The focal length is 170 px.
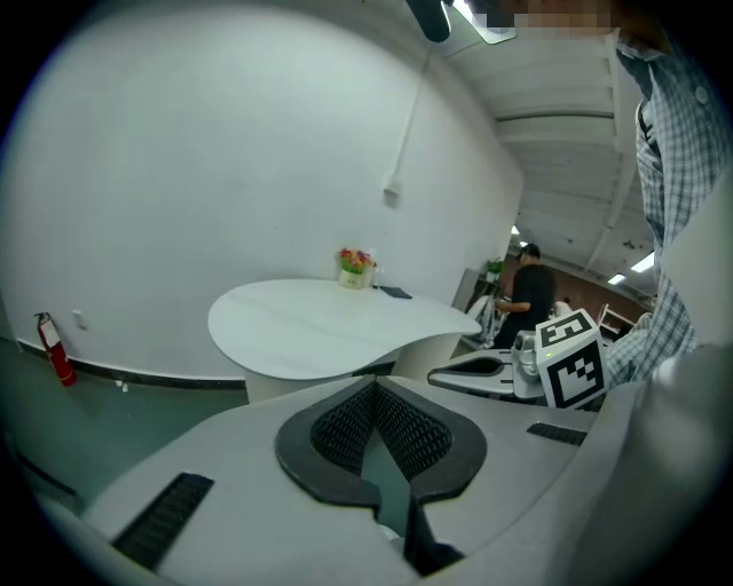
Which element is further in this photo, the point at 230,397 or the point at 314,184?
the point at 230,397

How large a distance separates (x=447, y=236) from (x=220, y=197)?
1.36 metres

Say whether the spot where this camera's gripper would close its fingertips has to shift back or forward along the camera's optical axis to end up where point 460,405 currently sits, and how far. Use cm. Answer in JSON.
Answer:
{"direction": "back", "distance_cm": 4.6}

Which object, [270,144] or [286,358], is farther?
[270,144]

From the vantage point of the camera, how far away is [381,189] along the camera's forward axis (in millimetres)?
836

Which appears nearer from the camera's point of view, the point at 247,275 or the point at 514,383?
the point at 514,383

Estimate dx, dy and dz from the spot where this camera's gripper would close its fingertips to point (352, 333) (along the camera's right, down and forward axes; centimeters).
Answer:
(-5.4, 5.9, 35.8)

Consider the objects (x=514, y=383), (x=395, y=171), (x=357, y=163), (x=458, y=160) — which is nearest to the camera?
(x=514, y=383)

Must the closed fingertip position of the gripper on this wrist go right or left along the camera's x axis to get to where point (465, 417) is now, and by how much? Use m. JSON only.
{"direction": "right", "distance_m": 0.030}

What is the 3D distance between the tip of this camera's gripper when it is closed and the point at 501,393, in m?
0.14

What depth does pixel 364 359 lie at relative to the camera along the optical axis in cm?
37.7

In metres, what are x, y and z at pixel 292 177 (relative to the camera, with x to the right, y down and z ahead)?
(-0.324, -0.490, 0.622)

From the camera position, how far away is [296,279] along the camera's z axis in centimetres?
75.6

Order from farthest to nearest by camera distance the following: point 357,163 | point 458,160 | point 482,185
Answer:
point 482,185, point 458,160, point 357,163

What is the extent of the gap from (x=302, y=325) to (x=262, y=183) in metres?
0.61

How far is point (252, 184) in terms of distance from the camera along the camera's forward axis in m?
0.56

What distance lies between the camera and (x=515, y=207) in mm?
1662

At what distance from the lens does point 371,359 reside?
38.3 centimetres

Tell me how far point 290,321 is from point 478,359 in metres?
0.43

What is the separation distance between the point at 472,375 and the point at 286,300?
54.6 centimetres

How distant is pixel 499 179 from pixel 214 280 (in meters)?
2.39

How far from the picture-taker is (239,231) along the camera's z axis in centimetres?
60.0

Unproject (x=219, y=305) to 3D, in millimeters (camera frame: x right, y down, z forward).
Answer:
(-411, 33, 389)

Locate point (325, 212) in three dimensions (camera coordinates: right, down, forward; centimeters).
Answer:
(-20.1, -37.7, 75.1)

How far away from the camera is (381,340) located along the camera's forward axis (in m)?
0.48

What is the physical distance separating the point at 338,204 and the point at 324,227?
128mm

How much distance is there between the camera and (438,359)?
87.2 cm
